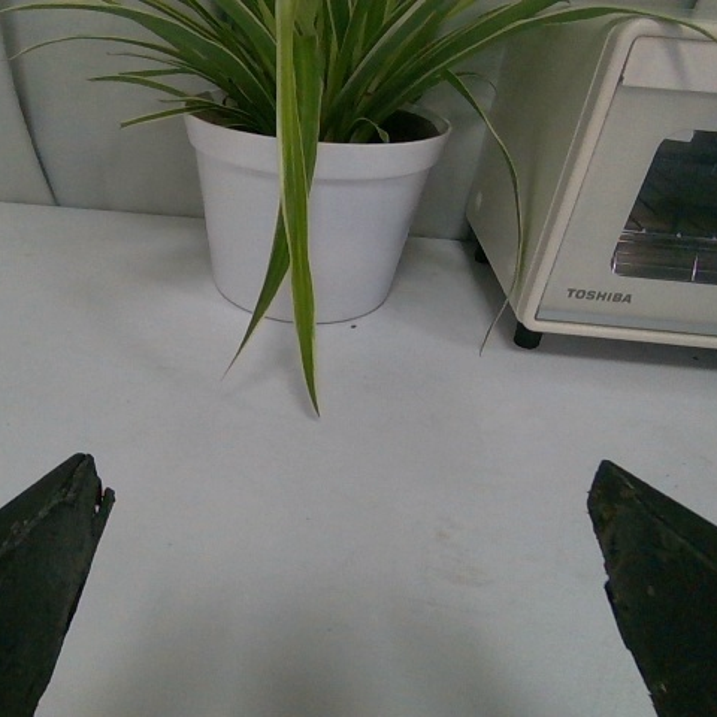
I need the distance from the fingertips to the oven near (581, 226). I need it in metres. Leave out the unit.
0.307
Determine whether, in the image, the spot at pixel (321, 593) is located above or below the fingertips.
below
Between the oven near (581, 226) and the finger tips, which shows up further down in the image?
the finger tips
